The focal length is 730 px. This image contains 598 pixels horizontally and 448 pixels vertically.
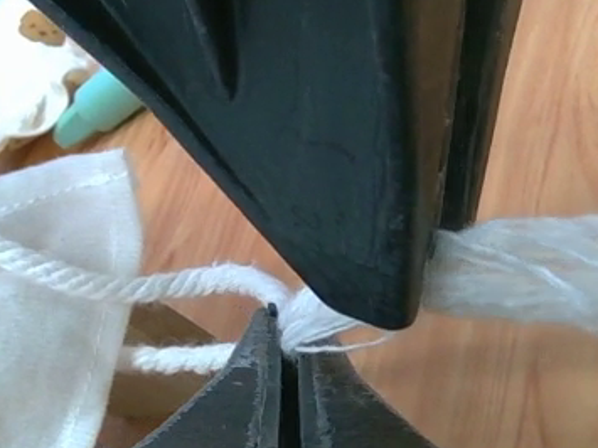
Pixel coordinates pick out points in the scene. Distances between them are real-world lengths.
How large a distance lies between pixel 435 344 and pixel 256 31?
0.154m

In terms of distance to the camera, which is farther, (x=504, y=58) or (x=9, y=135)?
(x=9, y=135)

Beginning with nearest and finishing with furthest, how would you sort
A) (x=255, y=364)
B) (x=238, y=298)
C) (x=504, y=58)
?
(x=504, y=58), (x=255, y=364), (x=238, y=298)

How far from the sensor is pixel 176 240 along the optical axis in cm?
33.6

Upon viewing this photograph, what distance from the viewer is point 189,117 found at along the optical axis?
8.4cm

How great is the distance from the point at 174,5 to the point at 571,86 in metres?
0.188

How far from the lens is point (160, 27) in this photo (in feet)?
0.251

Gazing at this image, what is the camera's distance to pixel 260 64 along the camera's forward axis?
0.072 m

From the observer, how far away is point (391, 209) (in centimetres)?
7.5

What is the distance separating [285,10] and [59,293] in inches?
4.95

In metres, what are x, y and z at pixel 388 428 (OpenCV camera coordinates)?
(0.011, 0.025, 0.088)

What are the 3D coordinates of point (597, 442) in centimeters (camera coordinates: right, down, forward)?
(6.8, 4.9, 16.3)

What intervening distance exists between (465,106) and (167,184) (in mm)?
299

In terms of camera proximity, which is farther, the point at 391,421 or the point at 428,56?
the point at 391,421

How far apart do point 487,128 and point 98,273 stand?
0.364 ft

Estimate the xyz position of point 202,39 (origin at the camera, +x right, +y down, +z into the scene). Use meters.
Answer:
(-0.010, -0.018, 0.073)

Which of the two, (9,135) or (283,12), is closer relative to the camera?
(283,12)

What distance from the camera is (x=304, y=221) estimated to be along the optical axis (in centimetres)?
8.4

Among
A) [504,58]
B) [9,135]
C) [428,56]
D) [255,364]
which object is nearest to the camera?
[428,56]

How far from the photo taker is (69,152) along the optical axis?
1.563 ft

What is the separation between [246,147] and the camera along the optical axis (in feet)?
0.268

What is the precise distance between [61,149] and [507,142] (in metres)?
0.330

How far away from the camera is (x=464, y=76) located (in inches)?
3.31
